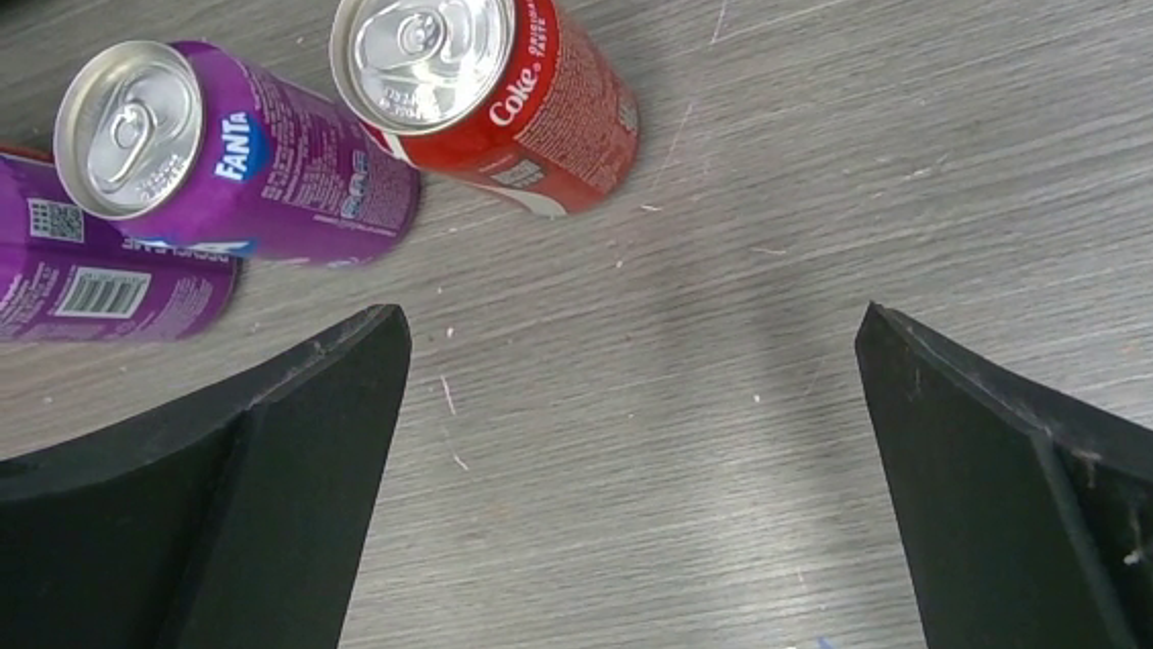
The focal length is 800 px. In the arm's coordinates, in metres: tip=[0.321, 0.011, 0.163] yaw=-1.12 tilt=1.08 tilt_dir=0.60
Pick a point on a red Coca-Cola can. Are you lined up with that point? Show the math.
Red Coca-Cola can: at (460, 62)
Where the gripper would land if lowered vertically: (742, 353)
Error right in the picture ≈ -0.056 m
Error up in the picture ≈ 0.070 m
Picture right, in the arm's axes = (cos(yaw), sin(yaw)) = (cos(-1.12), sin(-1.12)) = (0.436, -0.900)
Picture up, in the arm's axes = (-sin(yaw), cos(yaw)) = (0.900, 0.436)
Move = error right × picture right + error up × picture up = -0.056 × (0.436, -0.900) + 0.070 × (0.900, 0.436) = (0.039, 0.081) m
Target = tip + move = (0.321, 0.011) + (0.039, 0.081) = (0.360, 0.092) m
Length of the move = √(0.039² + 0.081²) = 0.090 m
Lined up (within 0.02 m)? 0.090 ≥ 0.02, so no
